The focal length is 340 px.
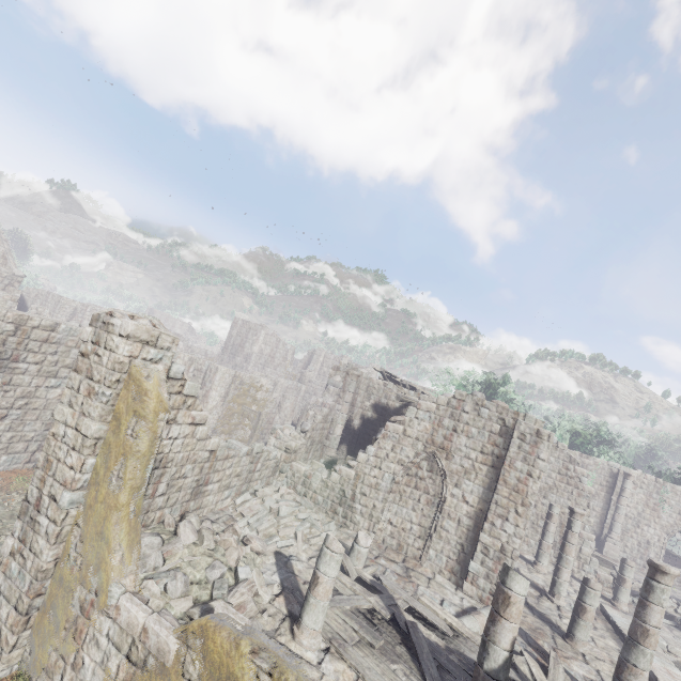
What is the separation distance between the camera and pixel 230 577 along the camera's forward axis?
845 centimetres

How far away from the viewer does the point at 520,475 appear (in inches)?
498

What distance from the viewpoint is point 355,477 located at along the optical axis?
14.8 m

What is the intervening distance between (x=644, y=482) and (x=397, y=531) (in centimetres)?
2505

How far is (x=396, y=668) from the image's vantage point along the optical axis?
7638 millimetres

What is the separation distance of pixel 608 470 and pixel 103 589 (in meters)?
34.0

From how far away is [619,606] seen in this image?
1619cm

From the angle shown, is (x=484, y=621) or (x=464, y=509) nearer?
(x=484, y=621)

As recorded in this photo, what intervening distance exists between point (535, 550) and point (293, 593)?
1776cm

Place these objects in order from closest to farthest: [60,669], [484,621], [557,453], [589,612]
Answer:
[60,669]
[484,621]
[589,612]
[557,453]

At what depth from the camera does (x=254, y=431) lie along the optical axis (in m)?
17.3

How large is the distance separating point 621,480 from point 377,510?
24.4 m

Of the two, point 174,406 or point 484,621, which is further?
point 484,621

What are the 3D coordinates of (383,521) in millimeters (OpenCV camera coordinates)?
(1749, 7465, 14037)

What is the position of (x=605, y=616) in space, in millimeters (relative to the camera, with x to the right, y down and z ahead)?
(11273, 11783, 14557)

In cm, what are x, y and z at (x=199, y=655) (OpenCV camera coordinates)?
(-227, 509, 549)

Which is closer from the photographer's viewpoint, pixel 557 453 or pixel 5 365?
pixel 5 365

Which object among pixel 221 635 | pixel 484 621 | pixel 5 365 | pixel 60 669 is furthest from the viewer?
pixel 5 365

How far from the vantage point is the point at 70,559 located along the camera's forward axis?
6.97 meters

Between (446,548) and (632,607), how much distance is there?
1235 centimetres

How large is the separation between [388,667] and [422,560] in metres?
6.07

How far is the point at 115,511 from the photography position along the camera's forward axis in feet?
22.8

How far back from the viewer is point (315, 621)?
7621mm
